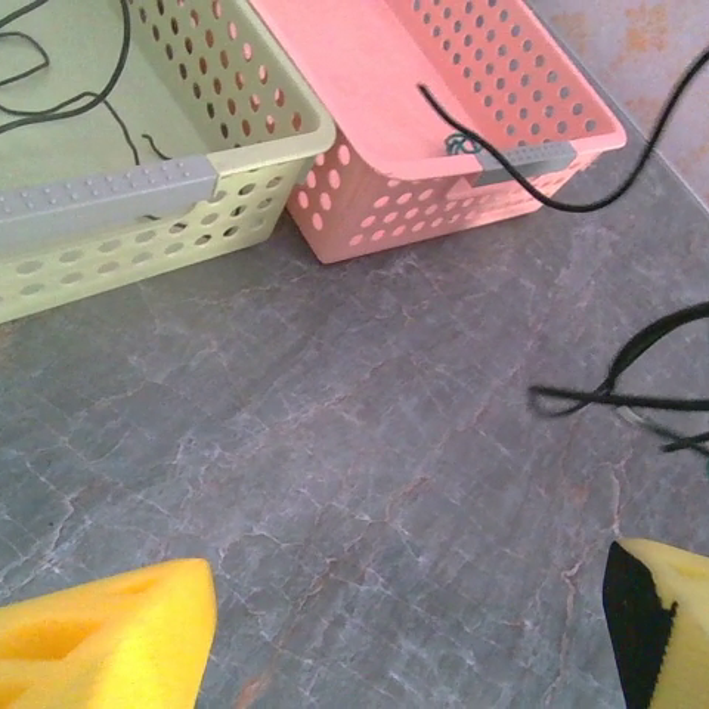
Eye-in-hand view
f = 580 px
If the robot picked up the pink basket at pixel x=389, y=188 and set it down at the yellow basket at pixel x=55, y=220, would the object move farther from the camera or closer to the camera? closer
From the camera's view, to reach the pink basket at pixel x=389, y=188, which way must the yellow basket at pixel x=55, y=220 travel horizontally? right
